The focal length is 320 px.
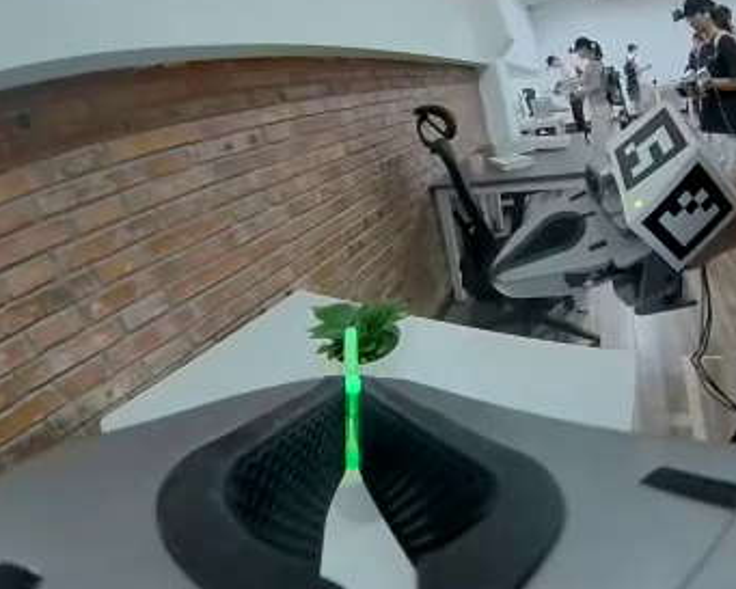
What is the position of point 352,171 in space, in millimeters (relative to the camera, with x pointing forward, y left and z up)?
(1142, 53, 452)

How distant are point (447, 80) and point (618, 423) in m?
2.094

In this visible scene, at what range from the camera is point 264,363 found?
0.684 m

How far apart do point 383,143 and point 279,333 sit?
930mm

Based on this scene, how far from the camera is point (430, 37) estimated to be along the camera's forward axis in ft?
4.294

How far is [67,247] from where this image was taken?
1.630 feet

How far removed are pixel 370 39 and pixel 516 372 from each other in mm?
1145

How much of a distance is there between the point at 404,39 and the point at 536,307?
133.1cm

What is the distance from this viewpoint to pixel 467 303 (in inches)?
74.46

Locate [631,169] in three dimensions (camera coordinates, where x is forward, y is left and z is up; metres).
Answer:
(0.185, -0.187, 0.077)

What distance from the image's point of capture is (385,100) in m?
1.256

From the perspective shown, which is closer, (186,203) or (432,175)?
(186,203)

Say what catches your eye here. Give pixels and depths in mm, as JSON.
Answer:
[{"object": "star stick", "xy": [352, 404], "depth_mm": 112}]

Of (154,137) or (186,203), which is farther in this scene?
(186,203)

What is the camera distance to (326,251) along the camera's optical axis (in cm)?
108.4

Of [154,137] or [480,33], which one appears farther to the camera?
[480,33]

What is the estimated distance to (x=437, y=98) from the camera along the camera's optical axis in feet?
5.464

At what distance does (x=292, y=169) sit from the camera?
92.1 cm
